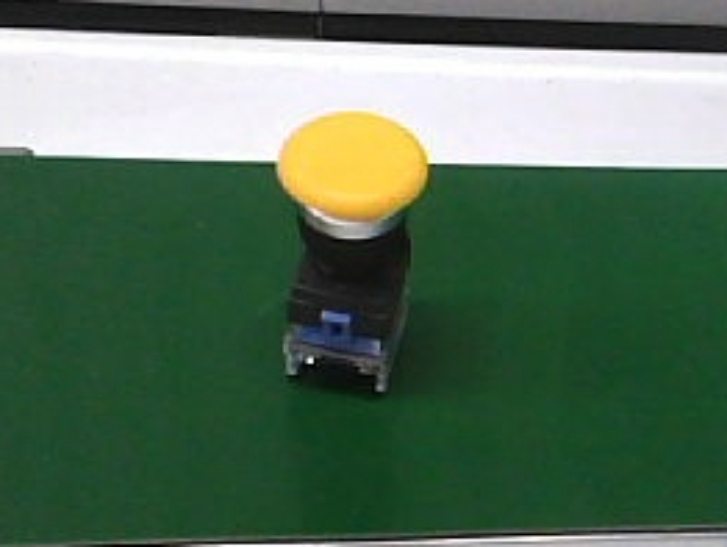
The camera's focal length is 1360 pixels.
If I'm looking through this camera, how far away is the point at (270, 362)? I need it in meters. Just the number.
Answer:
0.400
how much further is the point at (592, 148) than the point at (109, 279) from the cam
I need it in meters. Just the number.
Answer:
0.154
What's the distance to the point at (511, 179) from the camera position? I need it in meters. Just the number.
Answer:
0.456
What's the as-the-crow-flies distance from the point at (109, 279) to the point at (592, 148)? I need it in meters. Just the number.
Answer:
0.239
Estimate the true distance between the point at (62, 262) and the point at (259, 534). I need it in meters. Just the number.
Answer:
0.116
From the camera, how far is the point at (62, 262)? I need it in meters. Just the number.
Answer:
0.426
What distance separates the point at (145, 467) from the camera? I need it in meters. Just the number.
Answer:
0.373
Estimate the distance from the camera to the point at (259, 534). I need it in meters. Just the number.
Answer:
0.359
